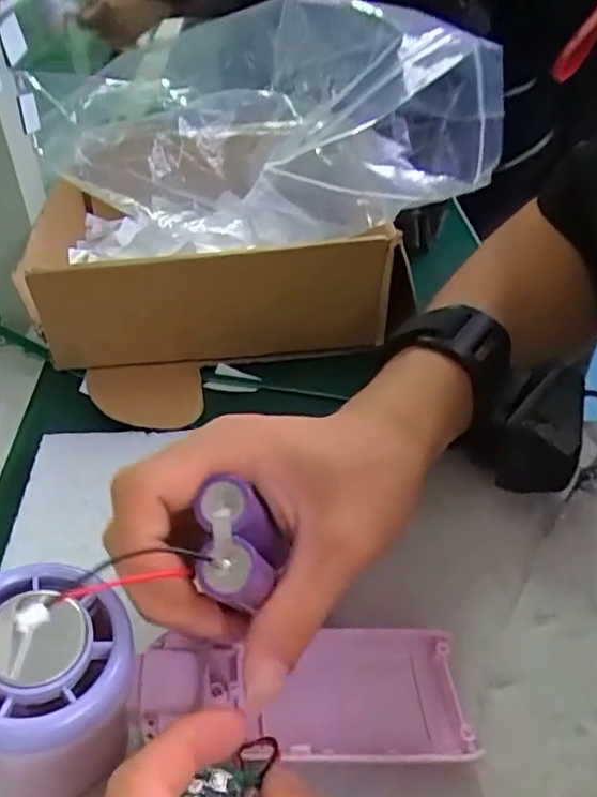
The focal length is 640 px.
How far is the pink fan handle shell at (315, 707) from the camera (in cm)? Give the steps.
Endpoints: (135, 694), (458, 694)
Actual span ≈ 10.7 cm
Span in pixels = 458 − 135 = 323 px
Depth = focal length × actual span ÷ span in pixels = 640 × 10.7 ÷ 323 = 21.2 cm
